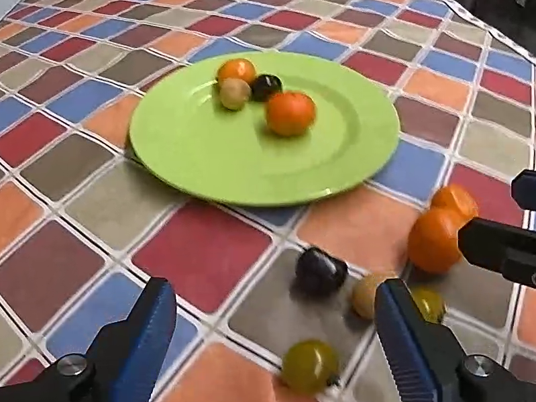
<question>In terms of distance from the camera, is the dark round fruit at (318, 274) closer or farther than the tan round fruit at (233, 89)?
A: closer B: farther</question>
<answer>A: closer</answer>
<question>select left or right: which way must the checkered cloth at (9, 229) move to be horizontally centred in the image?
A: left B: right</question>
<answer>B: right</answer>
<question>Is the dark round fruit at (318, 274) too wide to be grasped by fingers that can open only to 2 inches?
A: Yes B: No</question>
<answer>B: No</answer>
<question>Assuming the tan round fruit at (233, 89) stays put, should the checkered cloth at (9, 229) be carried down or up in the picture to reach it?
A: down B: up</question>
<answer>B: up</answer>
